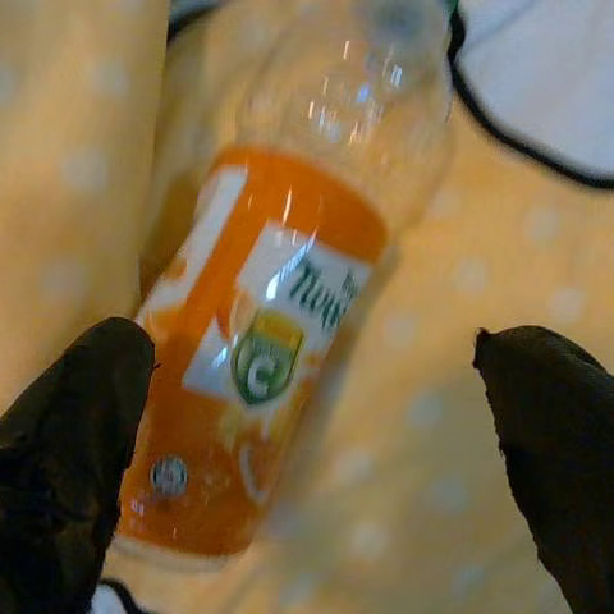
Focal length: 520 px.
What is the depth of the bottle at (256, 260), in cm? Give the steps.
True span: about 4.5 cm
Edges: (193, 229), (349, 306)
Apparent span = sqrt((349 - 193)^2 + (306 - 229)^2) = 174 px
Depth = focal length * true span / apparent span = 520 * 4.5 / 174 = 13.4 cm
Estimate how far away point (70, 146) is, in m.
0.119
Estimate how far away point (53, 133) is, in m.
0.117
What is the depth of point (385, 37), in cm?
15.0
